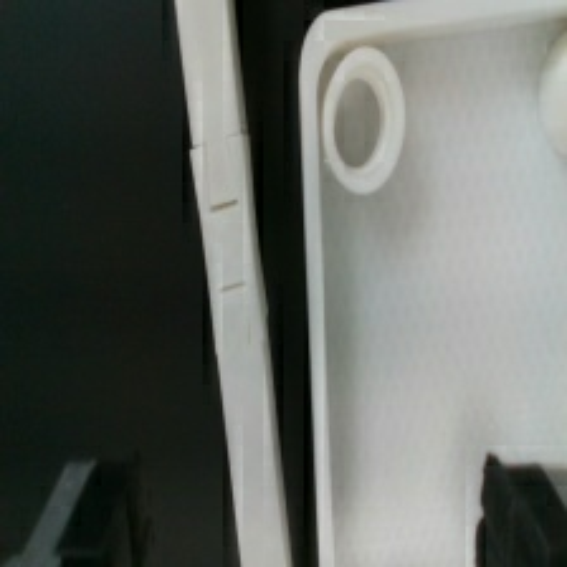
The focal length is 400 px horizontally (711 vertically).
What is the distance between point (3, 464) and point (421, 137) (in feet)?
0.769

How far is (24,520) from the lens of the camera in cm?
21.5

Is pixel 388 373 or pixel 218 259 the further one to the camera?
pixel 388 373

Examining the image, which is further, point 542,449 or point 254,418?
point 542,449

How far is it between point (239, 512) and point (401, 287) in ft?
0.323

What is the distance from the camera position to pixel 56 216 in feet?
0.647

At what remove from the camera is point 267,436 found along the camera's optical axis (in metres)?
0.180

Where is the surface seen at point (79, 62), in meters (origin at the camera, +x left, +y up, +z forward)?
(0.098, 0.057, 0.189)

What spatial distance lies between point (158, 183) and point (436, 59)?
0.446 feet

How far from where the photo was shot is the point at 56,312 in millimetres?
202

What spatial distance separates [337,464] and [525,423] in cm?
9.6

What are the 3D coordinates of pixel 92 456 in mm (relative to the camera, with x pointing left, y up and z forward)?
(102, -52, 210)

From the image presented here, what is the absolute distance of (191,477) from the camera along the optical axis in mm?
210

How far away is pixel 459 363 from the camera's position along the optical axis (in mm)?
201

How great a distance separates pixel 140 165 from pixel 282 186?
2.71 inches

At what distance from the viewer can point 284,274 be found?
0.654ft

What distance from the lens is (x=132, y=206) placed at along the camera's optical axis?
196mm

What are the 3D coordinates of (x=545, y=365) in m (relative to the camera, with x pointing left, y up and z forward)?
(-0.129, -0.025, 0.201)

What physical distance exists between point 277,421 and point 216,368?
0.035 metres

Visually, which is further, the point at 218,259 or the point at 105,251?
the point at 105,251

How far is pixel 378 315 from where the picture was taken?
0.199 meters
